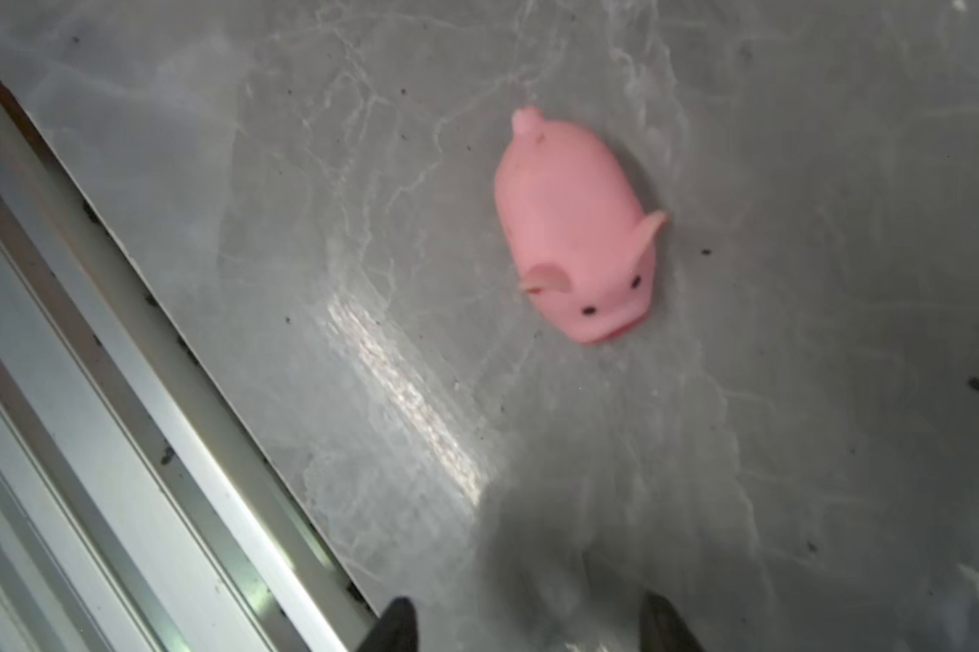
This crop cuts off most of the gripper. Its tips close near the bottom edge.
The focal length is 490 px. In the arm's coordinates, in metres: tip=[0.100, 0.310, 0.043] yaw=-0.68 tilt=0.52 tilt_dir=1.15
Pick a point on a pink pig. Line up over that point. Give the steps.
Pink pig: pixel (580, 234)
Going straight down, the gripper lands at: (540, 558)
Error right in the image ≈ 0.012 m
Error up in the image ≈ 0.071 m
Image right, in the arm's axes = (cos(yaw), sin(yaw)) = (cos(-0.68), sin(-0.68)) = (0.778, -0.629)
Image up, in the arm's axes = (-sin(yaw), cos(yaw)) = (0.629, 0.778)
Move = error right × image right + error up × image up = 0.012 × (0.778, -0.629) + 0.071 × (0.629, 0.778) = (0.054, 0.048) m
Goal = tip + move = (0.100, 0.310) + (0.054, 0.048) = (0.154, 0.358) m
Distance to move = √(0.054² + 0.048²) = 0.072 m
Lined up before moving (within 0.02 m)? 0.072 ≥ 0.02, so no
